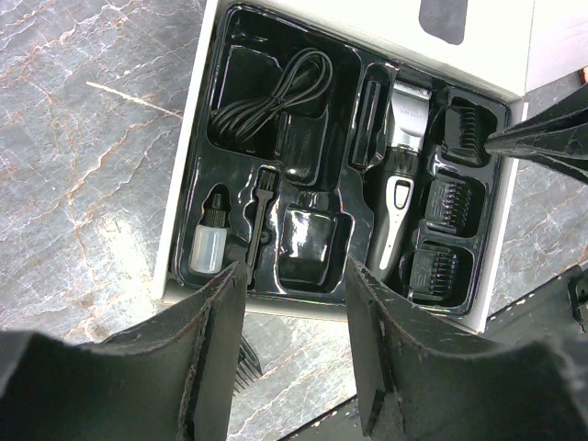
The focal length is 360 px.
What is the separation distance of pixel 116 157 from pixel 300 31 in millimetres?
163

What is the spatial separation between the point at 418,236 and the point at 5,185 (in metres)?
0.305

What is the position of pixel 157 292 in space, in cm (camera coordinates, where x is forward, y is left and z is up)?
(22.4, 8.8, -4.4)

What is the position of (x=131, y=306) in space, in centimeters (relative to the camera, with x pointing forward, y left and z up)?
(27.7, 13.0, -6.5)

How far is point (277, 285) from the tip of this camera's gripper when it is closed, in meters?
0.112

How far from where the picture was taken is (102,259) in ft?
0.881

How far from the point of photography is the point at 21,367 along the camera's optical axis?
0.107 feet

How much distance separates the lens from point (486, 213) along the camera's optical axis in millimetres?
310

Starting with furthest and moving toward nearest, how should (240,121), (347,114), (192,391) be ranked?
(347,114) → (240,121) → (192,391)

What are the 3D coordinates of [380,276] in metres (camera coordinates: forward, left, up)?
(0.296, -0.067, -0.044)

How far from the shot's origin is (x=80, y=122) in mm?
257

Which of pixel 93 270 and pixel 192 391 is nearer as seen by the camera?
pixel 192 391

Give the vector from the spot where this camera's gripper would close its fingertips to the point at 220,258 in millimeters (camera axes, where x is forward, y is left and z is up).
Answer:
(97, 52, -6)

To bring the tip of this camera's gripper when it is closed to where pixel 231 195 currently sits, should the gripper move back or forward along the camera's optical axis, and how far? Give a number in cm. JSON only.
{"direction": "forward", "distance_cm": 9.3}

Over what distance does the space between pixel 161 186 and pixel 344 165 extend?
14.1cm

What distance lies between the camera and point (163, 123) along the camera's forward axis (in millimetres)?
275

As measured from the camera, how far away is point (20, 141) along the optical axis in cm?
24.6

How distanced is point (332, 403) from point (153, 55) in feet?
1.103

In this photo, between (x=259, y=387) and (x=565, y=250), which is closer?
(x=259, y=387)

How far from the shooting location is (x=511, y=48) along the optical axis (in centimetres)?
30.1

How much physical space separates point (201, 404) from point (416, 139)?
0.262 meters

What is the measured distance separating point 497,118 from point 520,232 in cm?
15.7

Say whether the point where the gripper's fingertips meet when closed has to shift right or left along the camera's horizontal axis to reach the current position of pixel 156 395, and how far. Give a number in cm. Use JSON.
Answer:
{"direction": "left", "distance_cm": 2.1}

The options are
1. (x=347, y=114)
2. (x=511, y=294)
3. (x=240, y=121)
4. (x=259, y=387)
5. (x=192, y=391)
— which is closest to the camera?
(x=192, y=391)

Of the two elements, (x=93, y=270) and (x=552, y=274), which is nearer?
(x=93, y=270)

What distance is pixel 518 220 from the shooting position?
0.395 m

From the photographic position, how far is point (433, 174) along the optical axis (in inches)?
11.55
